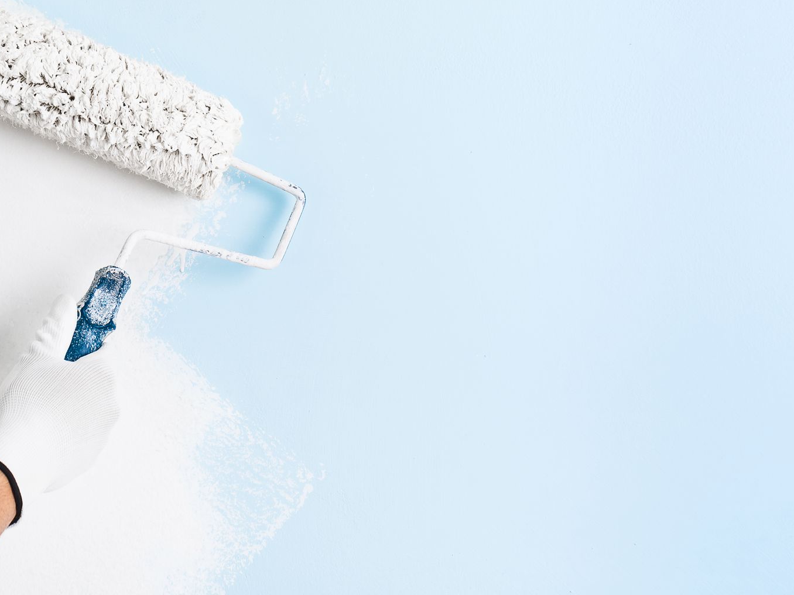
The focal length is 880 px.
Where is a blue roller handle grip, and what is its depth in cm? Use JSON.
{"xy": [98, 311], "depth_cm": 71.2}
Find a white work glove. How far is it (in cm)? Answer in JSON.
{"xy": [51, 412], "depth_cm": 70.0}
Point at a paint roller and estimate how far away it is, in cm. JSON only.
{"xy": [110, 133], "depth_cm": 69.2}
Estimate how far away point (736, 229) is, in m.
0.778
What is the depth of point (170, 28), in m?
0.757
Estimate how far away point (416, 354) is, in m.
0.774
